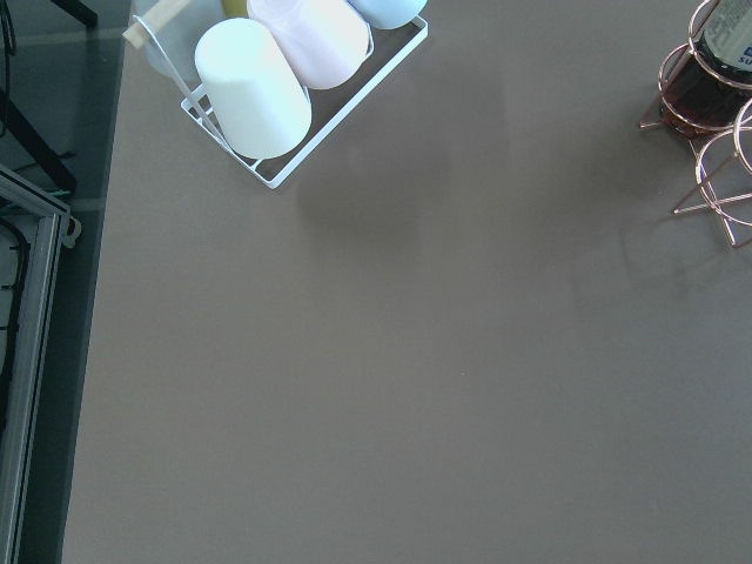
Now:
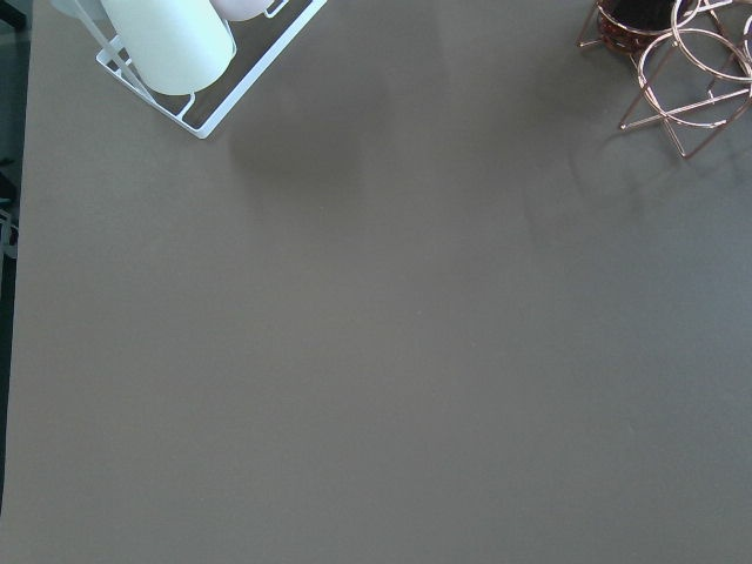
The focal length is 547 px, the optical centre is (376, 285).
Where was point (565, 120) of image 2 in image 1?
[619, 199]
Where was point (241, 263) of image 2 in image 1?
[300, 311]
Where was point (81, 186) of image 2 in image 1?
[158, 223]
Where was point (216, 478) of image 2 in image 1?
[263, 512]
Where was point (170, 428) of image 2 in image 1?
[225, 460]
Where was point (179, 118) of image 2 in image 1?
[252, 168]
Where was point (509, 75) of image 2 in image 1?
[568, 150]
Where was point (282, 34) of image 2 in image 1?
[355, 94]
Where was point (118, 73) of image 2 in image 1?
[199, 121]
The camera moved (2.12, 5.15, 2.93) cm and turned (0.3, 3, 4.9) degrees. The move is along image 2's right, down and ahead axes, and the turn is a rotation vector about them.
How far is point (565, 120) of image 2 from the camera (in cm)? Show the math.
Same point in image 1: (619, 199)
Lens distortion: small
Corrected for the turn = (619, 199) rotated by (-0.3, -3, -4.9) degrees = (577, 185)
Shift in y = 185 - 120 = 65 px
Pixels from centre = 185 - 285 = -100 px
Depth = (focal length * move down - pixels from centre * move ahead) / shift = (547 * 5.15 - (-100) * 2.93) / 65 = (2817.05 - (-293)) / 65 = 3110.05 / 65 = 47.8 cm
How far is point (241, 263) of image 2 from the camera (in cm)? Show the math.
Same point in image 1: (300, 311)
Lens distortion: small
Corrected for the turn = (300, 311) rotated by (-0.3, -3, -4.9) degrees = (273, 322)
Shift in y = 322 - 263 = 59 px
Pixels from centre = 322 - 285 = 37 px
Depth = (focal length * move down - pixels from centre * move ahead) / shift = (547 * 5.15 - 37 * 2.93) / 59 = (2817.05 - 108.41) / 59 = 2708.64 / 59 = 45.9 cm
